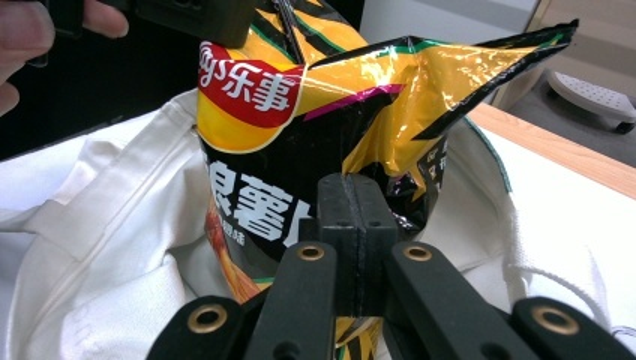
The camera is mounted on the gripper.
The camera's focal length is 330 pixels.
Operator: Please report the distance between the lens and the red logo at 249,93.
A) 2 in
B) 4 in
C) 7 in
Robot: B
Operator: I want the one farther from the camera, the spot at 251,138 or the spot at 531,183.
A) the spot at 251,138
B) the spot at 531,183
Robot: B
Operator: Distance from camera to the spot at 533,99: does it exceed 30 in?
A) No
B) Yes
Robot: B
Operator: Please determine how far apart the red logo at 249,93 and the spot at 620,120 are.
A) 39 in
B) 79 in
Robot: B
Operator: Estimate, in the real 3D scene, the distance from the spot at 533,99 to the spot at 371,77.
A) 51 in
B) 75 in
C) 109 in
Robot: B
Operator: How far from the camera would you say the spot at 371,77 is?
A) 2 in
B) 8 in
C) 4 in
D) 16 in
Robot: C
